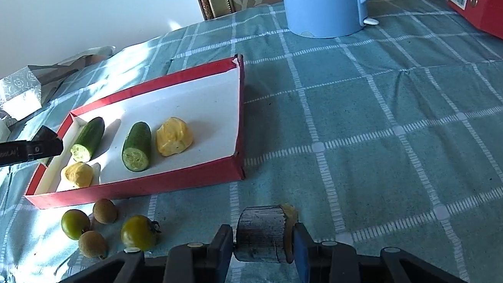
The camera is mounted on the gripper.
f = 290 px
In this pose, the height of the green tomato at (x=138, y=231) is 2.8 centimetres.
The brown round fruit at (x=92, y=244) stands 2.2 centimetres high.
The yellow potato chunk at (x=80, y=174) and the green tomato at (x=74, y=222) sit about 8.0 centimetres from each other.
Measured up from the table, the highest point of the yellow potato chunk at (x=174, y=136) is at 2.8 centimetres.
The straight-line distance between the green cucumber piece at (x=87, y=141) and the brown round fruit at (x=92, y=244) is 16.7 centimetres.
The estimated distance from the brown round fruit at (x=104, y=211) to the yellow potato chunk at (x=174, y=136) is 11.4 centimetres.
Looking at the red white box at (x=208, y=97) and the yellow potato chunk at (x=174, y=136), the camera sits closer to the yellow potato chunk.
